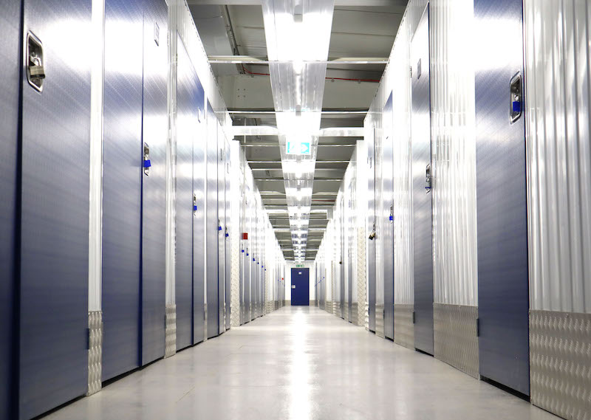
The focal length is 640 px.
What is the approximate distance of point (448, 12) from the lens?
5.58 meters

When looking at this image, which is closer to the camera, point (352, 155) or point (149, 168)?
point (149, 168)

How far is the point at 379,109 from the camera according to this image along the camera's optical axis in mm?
10359

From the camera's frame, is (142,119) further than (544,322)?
Yes

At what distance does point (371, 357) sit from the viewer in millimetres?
6328

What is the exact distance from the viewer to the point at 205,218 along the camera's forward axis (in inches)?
351

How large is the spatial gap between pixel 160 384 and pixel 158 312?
1.75 meters

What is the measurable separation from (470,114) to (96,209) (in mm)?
2843

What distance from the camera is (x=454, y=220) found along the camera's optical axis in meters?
5.39

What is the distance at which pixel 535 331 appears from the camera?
3.43 meters

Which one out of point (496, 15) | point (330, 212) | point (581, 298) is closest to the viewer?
point (581, 298)

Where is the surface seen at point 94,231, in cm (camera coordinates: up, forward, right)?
(-14, 413, -129)

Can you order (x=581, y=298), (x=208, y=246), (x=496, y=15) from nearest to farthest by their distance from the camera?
(x=581, y=298) < (x=496, y=15) < (x=208, y=246)

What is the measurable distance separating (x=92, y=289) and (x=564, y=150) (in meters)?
2.86

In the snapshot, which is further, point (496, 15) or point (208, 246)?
point (208, 246)

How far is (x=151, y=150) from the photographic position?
224 inches

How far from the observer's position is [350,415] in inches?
121

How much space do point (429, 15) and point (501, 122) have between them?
105 inches

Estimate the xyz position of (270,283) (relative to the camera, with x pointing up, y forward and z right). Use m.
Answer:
(-3.35, 29.41, -1.13)

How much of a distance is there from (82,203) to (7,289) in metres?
1.08

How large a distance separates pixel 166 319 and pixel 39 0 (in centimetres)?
384

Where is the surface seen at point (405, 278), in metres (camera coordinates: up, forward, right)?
(-0.84, 7.88, 1.36)

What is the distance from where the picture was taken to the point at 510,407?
11.1ft
